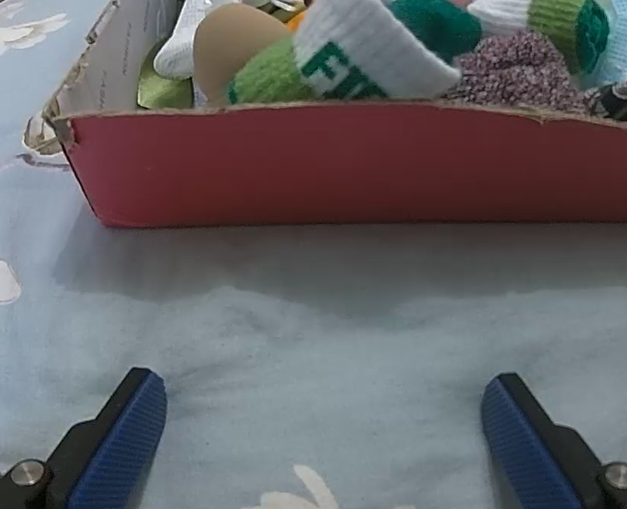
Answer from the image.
[request] How far away does pixel (x=572, y=13) sit from the point where this was shot? Give it in centimeters.
[reply] 13.8
[request] Estimate the distance that separates pixel (x=293, y=437) and pixel (x=280, y=239). Give it in centimeters.
[reply] 6.0
[request] Can you see a pink cardboard box?
[reply] yes
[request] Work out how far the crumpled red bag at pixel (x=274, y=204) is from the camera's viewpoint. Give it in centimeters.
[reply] not in this picture
